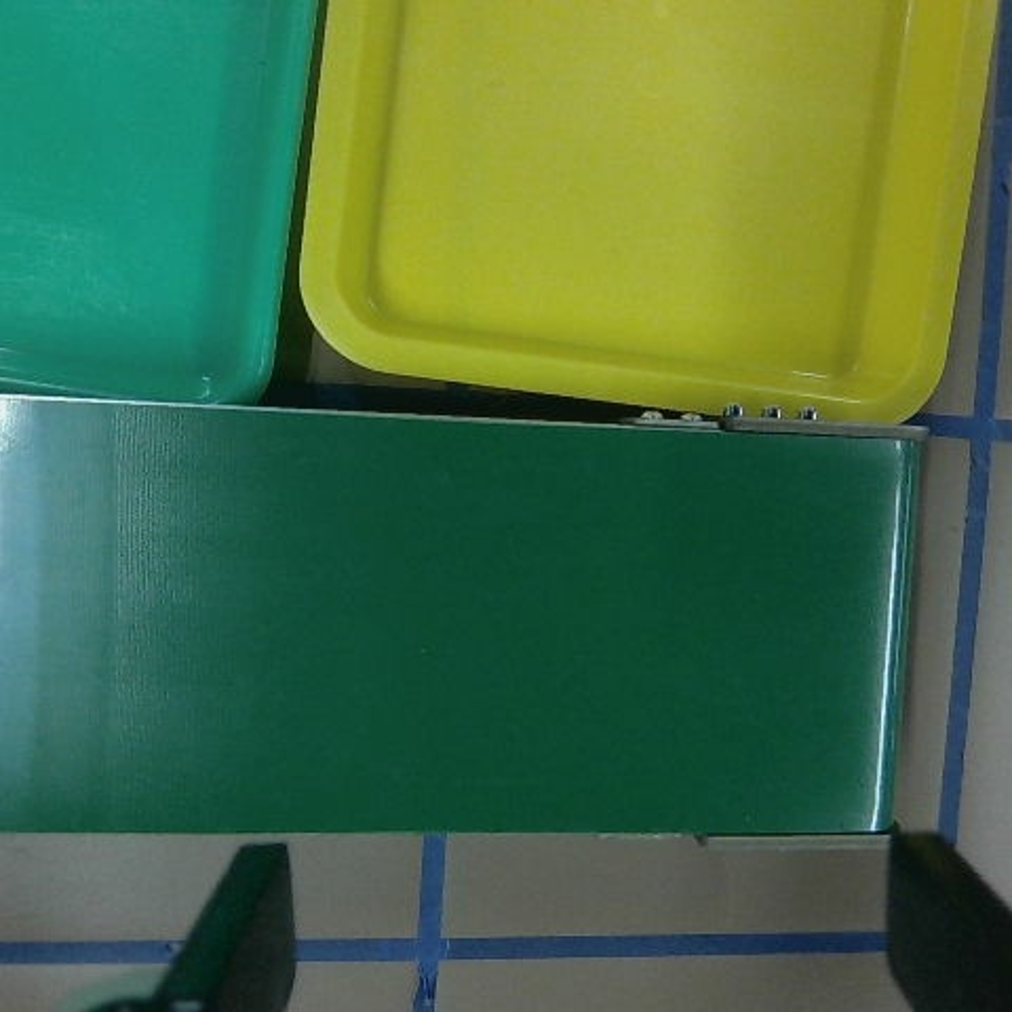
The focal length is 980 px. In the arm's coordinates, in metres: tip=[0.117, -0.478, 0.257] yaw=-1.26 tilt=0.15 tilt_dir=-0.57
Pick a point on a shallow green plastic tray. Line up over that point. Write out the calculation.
Shallow green plastic tray: pixel (64, 178)
Spot straight below the gripper: (483, 662)
Offset right in the image: about -0.156 m
Offset up in the image: about 0.188 m
Image right, in the arm's axes = (cos(yaw), sin(yaw)) = (cos(-1.26), sin(-1.26)) = (0.306, -0.952)
Image up, in the arm's axes = (-sin(yaw), cos(yaw)) = (0.952, 0.306)
Move = offset right * image right + offset up * image up = -0.156 * (0.306, -0.952) + 0.188 * (0.952, 0.306) = (0.131, 0.206) m
New position = tip + move = (0.117, -0.478) + (0.131, 0.206) = (0.248, -0.272) m
Distance to move = sqrt(0.131^2 + 0.206^2) = 0.244 m
Lined up already (within 0.02 m)? 0.244 >= 0.02, so no
